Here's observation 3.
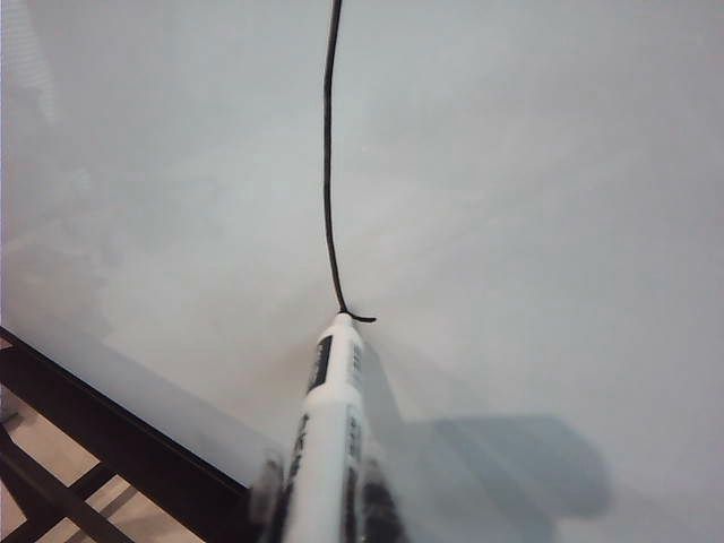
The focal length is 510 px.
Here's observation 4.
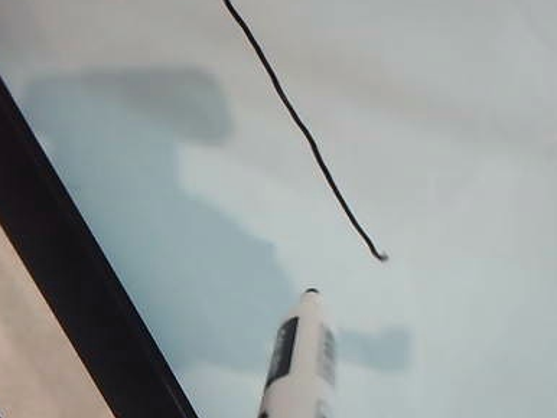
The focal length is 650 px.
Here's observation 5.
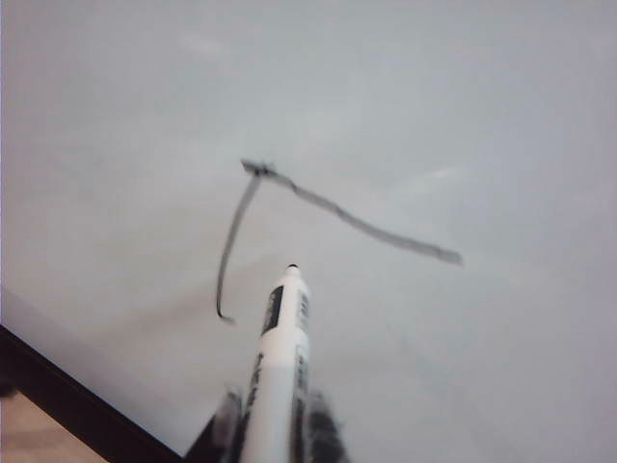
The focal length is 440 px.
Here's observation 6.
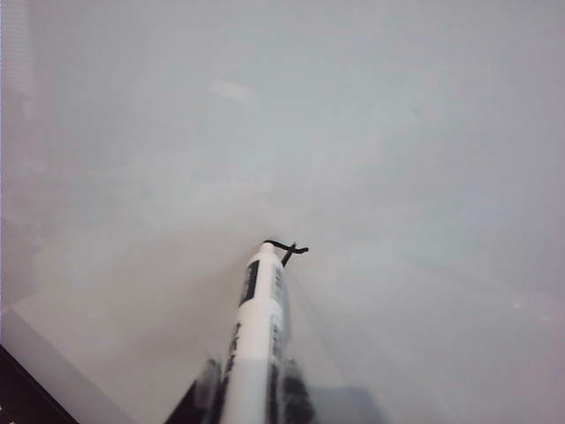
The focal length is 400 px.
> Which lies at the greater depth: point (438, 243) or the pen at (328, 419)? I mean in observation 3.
point (438, 243)
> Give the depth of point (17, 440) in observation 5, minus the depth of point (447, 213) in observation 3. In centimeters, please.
24.8 cm
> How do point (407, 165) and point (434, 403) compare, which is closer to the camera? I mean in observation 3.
point (407, 165)
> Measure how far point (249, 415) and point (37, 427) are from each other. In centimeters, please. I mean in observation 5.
42.5 cm
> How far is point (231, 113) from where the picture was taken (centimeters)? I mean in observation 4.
25.0 cm
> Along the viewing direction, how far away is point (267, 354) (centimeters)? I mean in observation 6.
10.4 cm
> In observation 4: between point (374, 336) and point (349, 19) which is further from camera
point (374, 336)
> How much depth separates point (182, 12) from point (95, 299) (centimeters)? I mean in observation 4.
10.3 cm
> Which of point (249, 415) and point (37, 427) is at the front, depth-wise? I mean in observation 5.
point (249, 415)
